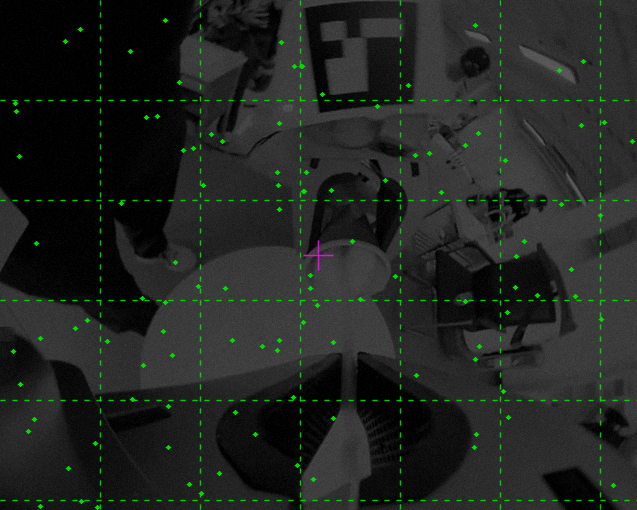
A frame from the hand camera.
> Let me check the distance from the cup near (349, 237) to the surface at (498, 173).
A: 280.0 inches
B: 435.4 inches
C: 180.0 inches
A
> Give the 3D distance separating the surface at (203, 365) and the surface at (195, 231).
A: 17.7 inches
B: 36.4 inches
B
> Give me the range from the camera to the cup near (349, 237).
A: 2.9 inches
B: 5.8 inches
B
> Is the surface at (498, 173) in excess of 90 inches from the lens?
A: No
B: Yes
B
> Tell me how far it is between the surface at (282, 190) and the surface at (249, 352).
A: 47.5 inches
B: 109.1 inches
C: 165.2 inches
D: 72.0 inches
A
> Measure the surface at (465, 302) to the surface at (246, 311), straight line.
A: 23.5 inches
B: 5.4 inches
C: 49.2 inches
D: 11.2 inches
C
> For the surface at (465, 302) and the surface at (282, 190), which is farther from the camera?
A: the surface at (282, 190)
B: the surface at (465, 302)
A
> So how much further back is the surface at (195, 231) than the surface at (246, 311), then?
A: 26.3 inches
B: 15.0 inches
A
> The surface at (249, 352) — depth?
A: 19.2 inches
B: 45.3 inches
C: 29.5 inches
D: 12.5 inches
D
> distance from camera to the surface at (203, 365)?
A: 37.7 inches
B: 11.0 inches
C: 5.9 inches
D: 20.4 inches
B
